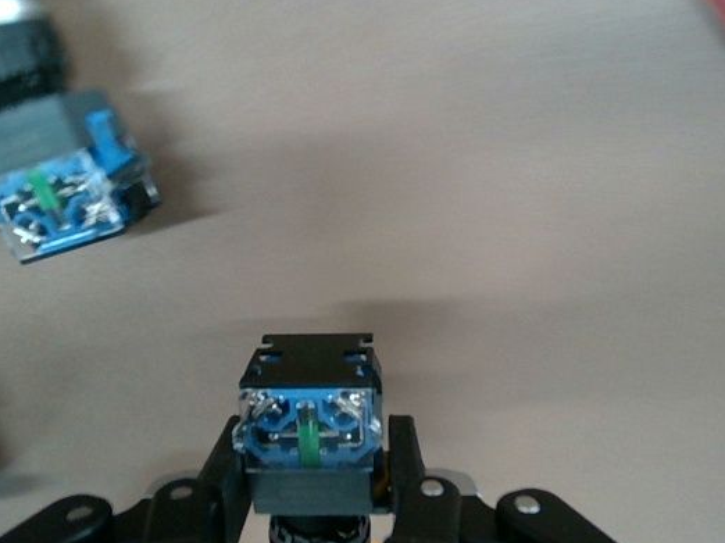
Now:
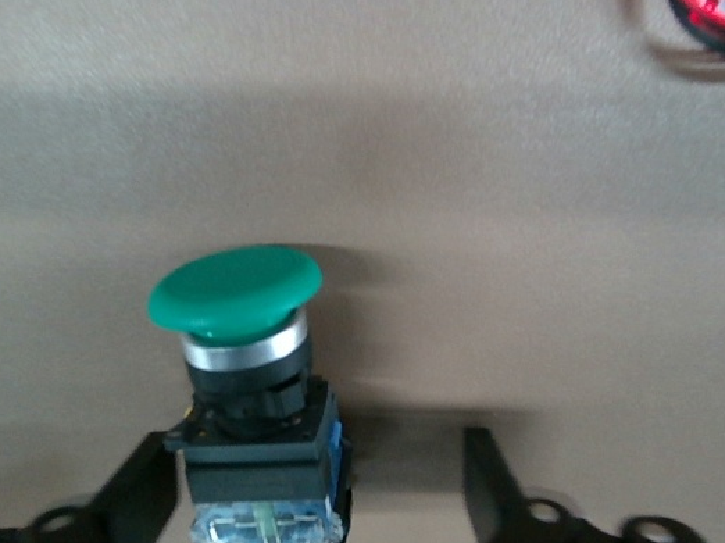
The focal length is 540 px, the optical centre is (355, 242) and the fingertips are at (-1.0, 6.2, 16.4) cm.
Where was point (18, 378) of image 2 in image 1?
out of view
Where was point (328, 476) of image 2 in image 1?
[86, 139]
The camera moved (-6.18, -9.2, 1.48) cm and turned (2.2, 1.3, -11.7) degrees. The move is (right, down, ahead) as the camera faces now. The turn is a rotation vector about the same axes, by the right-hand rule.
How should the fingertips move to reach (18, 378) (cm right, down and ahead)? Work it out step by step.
Match in image 1: out of view, so can't triangulate
Depth by eye ~ 15.2 cm
Right of the camera = (x - centre x) * depth / focal length = (18 - 355) * 15.2 / 540 = -9.5 cm
Down from the camera = (y - centre y) * depth / focal length = (378 - 242) * 15.2 / 540 = 3.8 cm
Offset = (right, down, depth) - fingertips = (-9.5, 3.8, 15.2) - (-1.0, 6.2, 16.4) = (-8.5, -2.4, -1.2) cm
Between the fingers? no
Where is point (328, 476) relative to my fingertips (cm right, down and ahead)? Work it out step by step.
Match in image 1: (86, 139)
Lens distortion: small
Corrected for the turn = (86, 139) rotated by (-2.2, -1.3, 11.7) degrees = (98, 106)
Disparity in y = 106 - 476 = -370 px
Pixels from centre = 106 - 242 = -136 px
Depth = (focal length * move down - pixels from centre * move ahead) / disparity = (540 * (-9.2) - (-136) * 1.48) / (-370) = (-4968 - (-201.28)) / (-370) = -4766.72 / (-370) = 12.9 cm
Right of the camera = (x - centre x) * depth / focal length = (328 - 355) * 12.9 / 540 = -0.6 cm
Down from the camera = (y - centre y) * depth / focal length = (476 - 242) * 12.9 / 540 = 5.6 cm
Offset = (right, down, depth) - fingertips = (-0.6, 5.6, 12.9) - (-1.0, 6.2, 16.4) = (0.4, -0.6, -3.5) cm
Between the fingers? maybe
